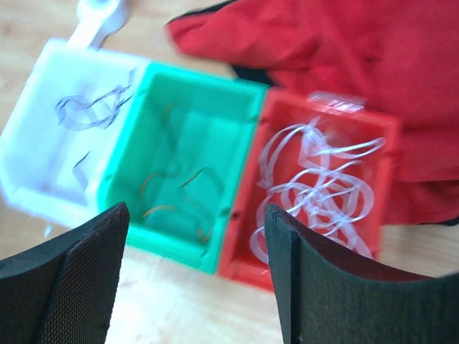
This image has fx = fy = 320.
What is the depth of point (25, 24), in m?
0.448
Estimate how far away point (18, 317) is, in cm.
6.3
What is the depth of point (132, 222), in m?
0.334
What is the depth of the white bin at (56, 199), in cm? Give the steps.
Physical size ~ 18.5 cm
Edge pixels: (34, 214), (90, 49)
Apparent size = sqrt((90 - 34)**2 + (214 - 49)**2) = 174 px
Distance from the camera = focal length * physical size / apparent size = 320 * 18.5 / 174 = 34.0 cm
